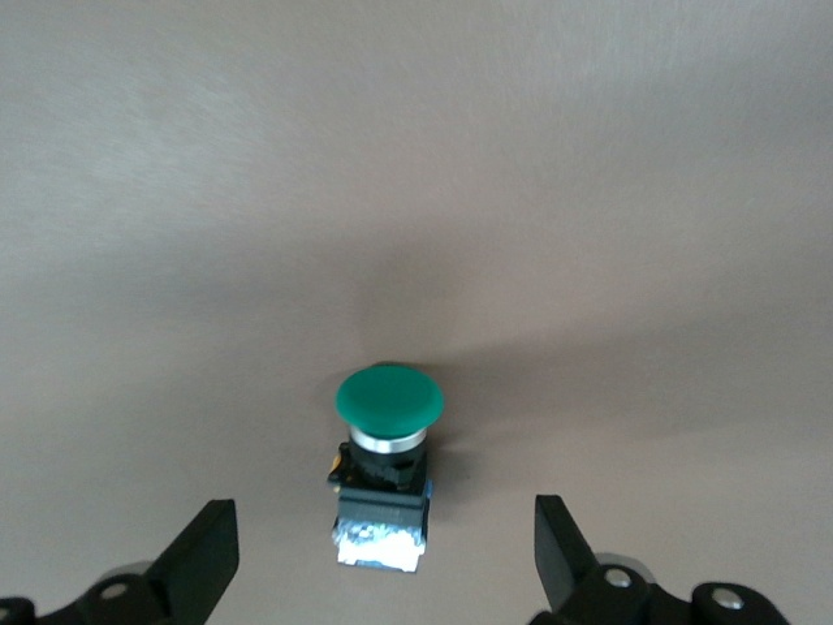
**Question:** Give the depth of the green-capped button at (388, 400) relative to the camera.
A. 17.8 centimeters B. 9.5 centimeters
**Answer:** A

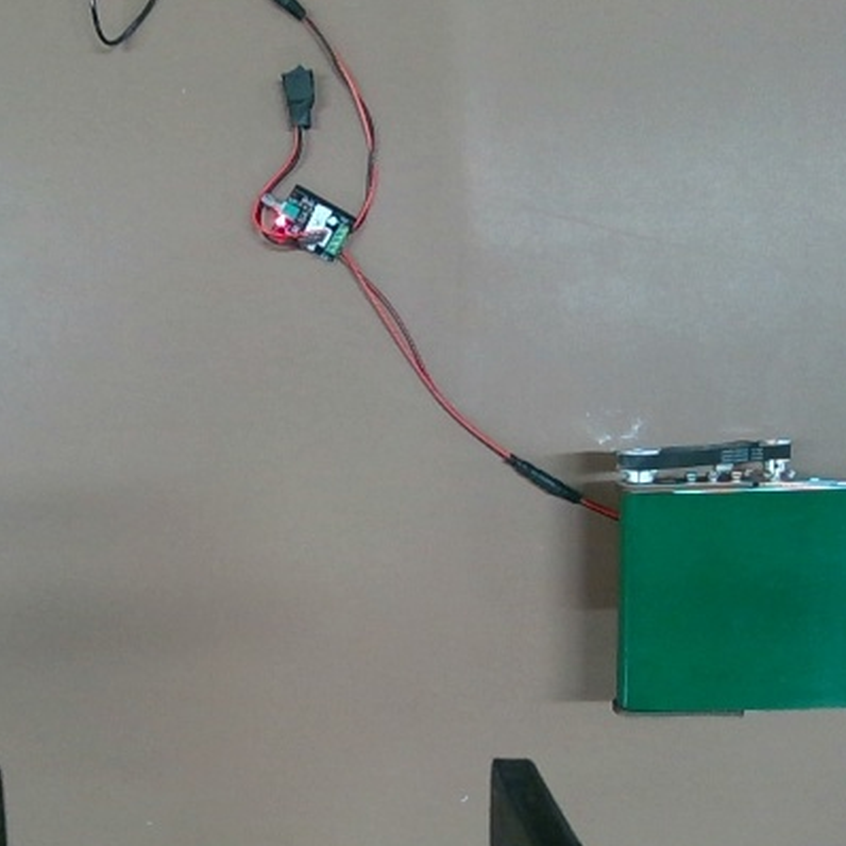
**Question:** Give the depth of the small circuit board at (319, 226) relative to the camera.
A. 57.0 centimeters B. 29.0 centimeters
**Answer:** A

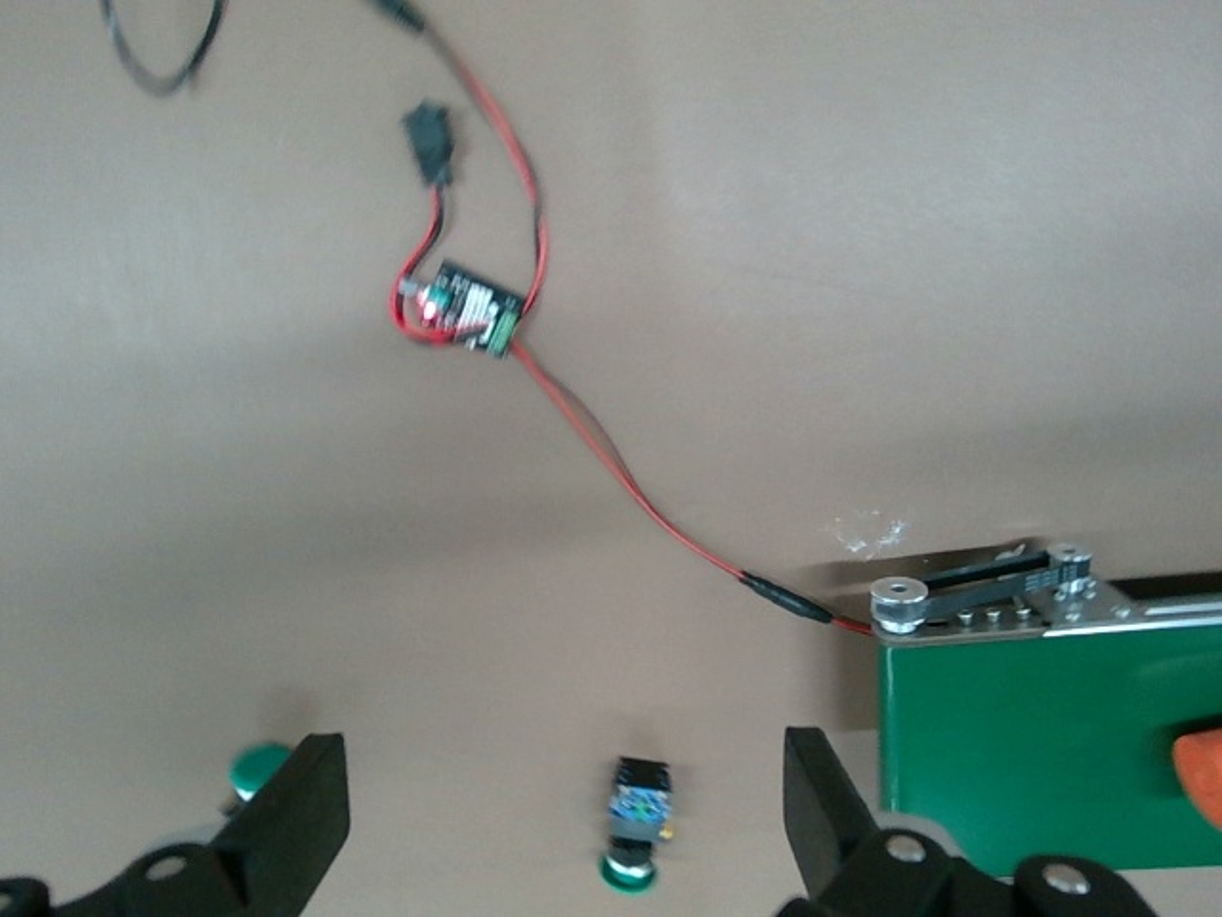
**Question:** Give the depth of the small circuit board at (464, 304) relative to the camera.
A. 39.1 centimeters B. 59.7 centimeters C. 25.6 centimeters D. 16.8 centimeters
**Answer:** A

